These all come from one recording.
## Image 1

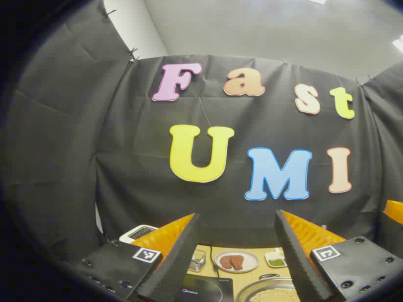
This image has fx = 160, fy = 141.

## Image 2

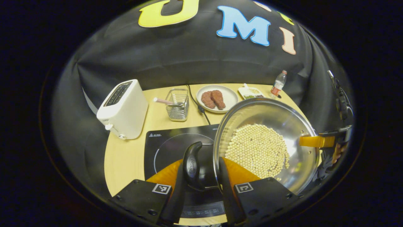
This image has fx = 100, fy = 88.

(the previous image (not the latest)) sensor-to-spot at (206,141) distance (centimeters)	84.5
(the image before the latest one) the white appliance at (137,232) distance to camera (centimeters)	58.6
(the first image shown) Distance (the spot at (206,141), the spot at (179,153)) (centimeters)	16.2
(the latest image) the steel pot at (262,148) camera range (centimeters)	19.5
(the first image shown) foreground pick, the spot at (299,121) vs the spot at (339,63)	spot at (299,121)
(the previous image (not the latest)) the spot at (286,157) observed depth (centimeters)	76.0
